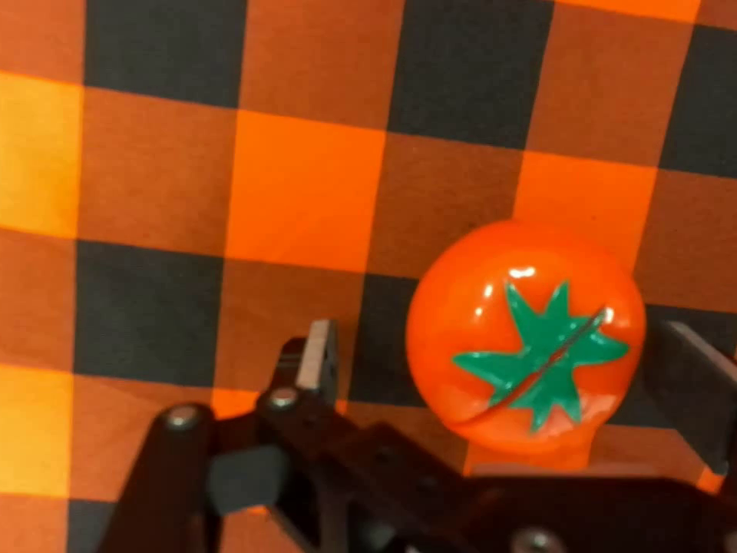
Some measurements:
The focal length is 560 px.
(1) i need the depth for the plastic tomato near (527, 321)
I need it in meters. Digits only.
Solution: 0.129
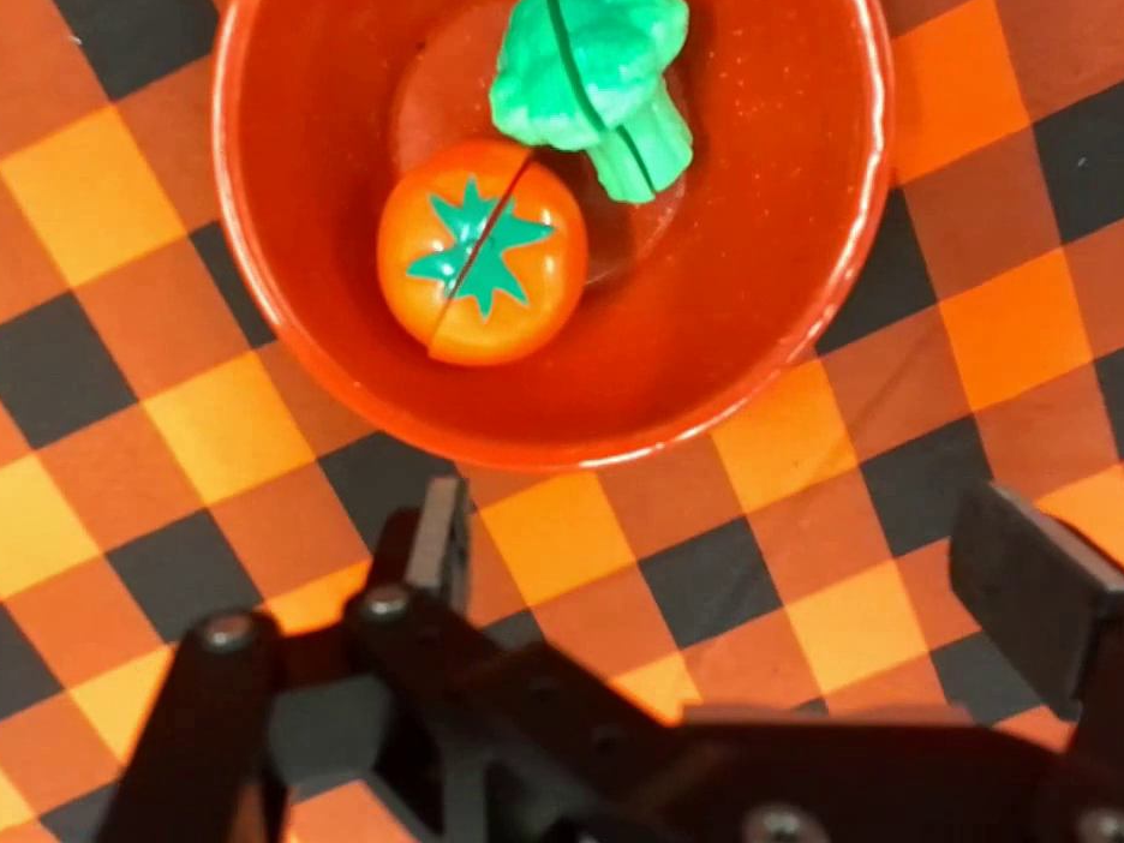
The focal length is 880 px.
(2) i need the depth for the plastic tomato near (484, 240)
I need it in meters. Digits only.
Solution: 0.236
